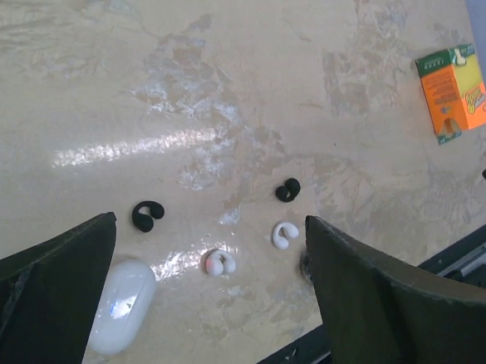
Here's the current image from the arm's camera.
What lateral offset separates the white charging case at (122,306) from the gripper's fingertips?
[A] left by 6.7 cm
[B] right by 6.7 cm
A
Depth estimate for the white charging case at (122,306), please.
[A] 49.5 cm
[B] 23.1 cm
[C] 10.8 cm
B
